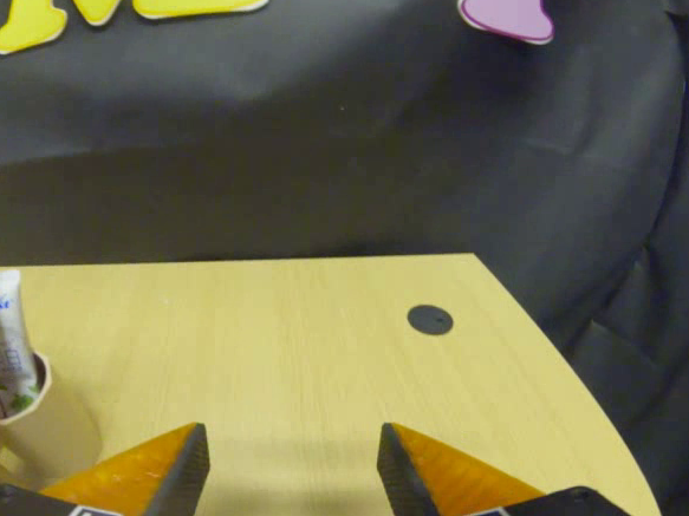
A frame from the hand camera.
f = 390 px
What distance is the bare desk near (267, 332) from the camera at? 382 mm
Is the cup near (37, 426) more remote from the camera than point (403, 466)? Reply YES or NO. YES
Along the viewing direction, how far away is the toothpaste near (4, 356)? 174 mm
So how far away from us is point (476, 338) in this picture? 401 mm
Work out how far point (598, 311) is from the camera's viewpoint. 632 mm
